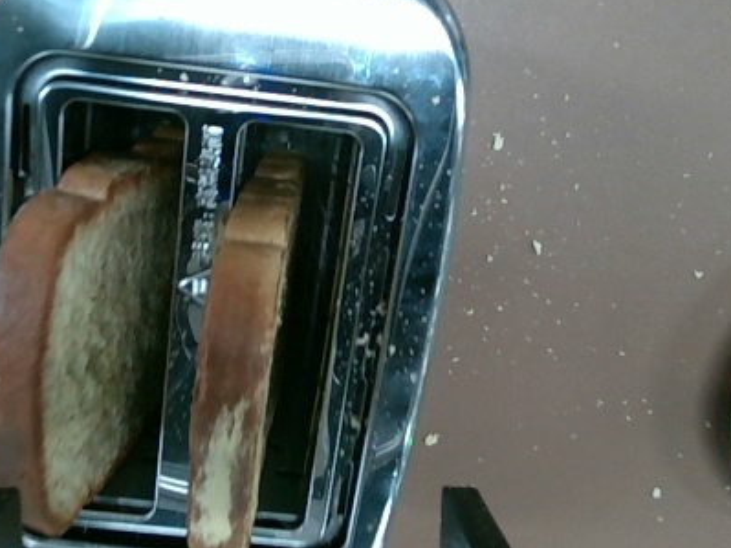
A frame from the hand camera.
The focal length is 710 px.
Input: What is the forward (approach-axis) distance from the jaw tips to the toaster seen at (255,33)? In metres, please. Roughly is fine.
Output: 0.04
Input: the move, not forward, that aims the claw at the slice seen at (250,266)? In metres, please. Roughly is fine. Count right and up as positive.
Output: (0.00, 0.05)
Input: From the wrist cam's point of view, where is the toaster seen at (255,33) relative to the gripper's aim, horizontally and vertically? In metres, please. Roughly is fine. Positive means right and up.
Output: (0.00, 0.11)
